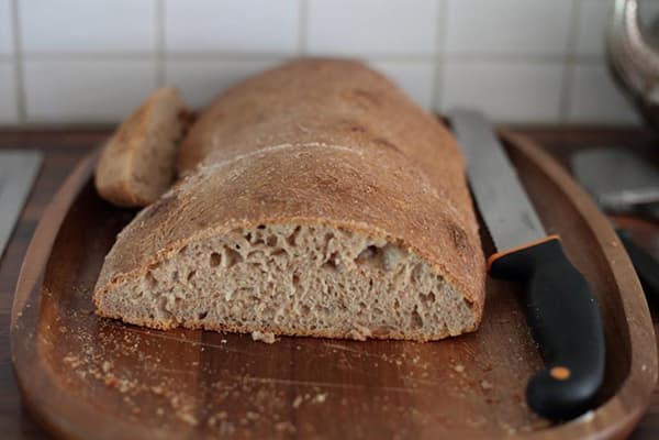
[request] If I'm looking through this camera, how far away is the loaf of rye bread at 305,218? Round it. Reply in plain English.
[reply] 25 in or so.
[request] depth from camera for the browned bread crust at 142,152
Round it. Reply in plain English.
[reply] About 29 in.
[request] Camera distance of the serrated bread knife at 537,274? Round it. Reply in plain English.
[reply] 26 in.
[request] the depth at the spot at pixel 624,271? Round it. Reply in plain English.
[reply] 27 in.
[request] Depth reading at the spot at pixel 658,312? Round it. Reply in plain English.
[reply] Looks like 27 in.
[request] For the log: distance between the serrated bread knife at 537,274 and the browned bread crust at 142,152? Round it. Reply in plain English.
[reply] About 8 in.
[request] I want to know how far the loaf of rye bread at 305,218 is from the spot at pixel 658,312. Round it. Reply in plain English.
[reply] Straight line: 7 in.
